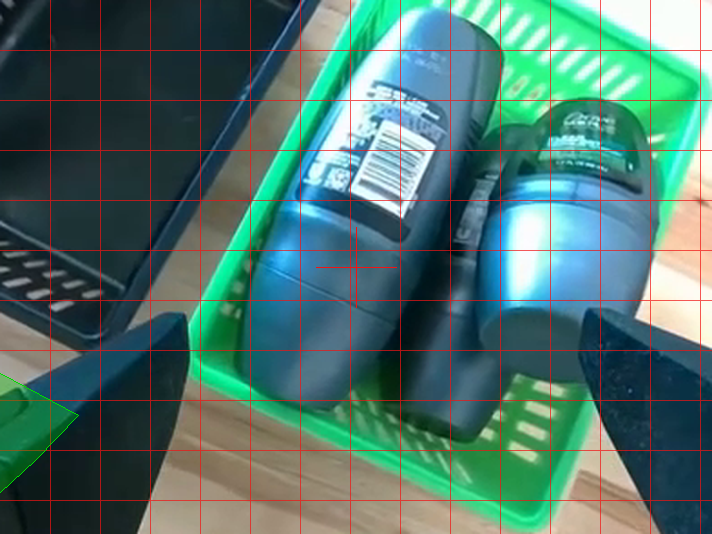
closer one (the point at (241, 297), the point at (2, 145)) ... The point at (241, 297)
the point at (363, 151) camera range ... 15.5 centimetres
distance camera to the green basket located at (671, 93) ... 19.5 centimetres
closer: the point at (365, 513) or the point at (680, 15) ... The point at (365, 513)
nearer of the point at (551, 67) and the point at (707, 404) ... The point at (707, 404)
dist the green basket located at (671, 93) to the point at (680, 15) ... 8.7 centimetres
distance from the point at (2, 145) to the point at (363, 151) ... 13.9 centimetres
